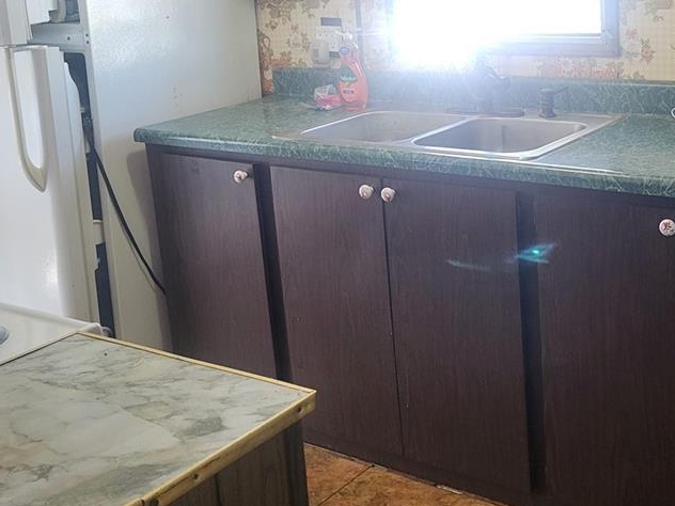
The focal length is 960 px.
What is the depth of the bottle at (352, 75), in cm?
309.1
